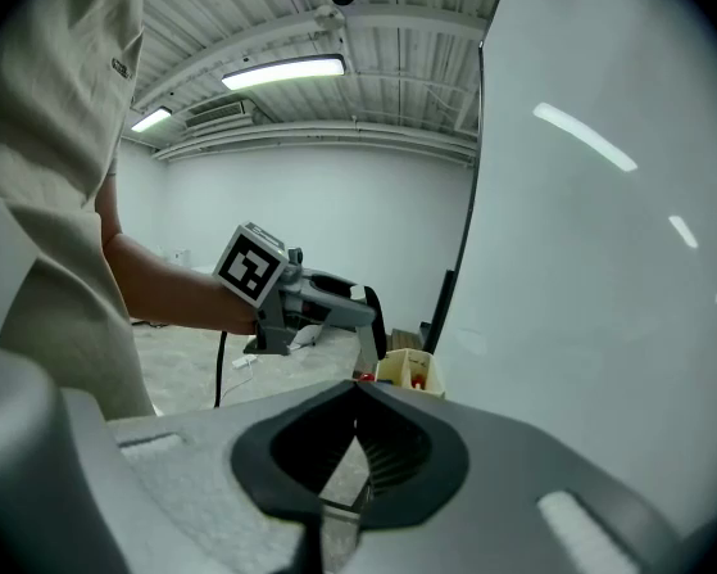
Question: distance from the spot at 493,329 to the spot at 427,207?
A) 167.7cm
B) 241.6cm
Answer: B

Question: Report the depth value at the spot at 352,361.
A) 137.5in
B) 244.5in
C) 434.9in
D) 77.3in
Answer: D

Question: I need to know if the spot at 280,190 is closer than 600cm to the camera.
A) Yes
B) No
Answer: A

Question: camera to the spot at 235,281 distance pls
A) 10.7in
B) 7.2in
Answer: B

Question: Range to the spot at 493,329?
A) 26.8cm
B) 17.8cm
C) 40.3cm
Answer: B

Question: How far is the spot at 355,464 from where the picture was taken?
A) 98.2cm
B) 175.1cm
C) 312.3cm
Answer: A

